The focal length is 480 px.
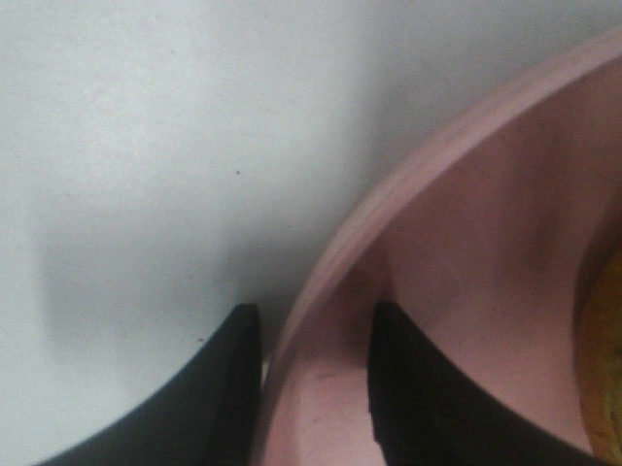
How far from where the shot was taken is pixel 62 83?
0.099m

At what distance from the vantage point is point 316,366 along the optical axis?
0.371 feet

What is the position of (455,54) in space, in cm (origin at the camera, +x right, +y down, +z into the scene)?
(3.1, -3.5, 10.6)

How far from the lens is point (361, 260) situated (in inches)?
4.15

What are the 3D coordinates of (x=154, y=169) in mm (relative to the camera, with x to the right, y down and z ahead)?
(-34, -10, 107)

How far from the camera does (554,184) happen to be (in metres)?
0.104

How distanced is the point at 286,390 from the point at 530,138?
7.8cm

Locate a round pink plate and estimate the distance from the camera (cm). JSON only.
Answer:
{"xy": [456, 252], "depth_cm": 10.7}

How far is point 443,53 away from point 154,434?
91 millimetres

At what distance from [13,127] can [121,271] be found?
0.038 m

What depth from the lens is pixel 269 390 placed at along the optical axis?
0.375 feet

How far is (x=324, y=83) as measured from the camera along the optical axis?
105 mm

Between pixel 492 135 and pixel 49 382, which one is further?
pixel 49 382

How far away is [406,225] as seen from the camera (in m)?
0.104

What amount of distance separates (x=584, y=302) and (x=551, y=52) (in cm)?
5.8

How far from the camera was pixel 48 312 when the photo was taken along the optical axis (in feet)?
0.377

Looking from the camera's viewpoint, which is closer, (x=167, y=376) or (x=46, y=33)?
(x=46, y=33)
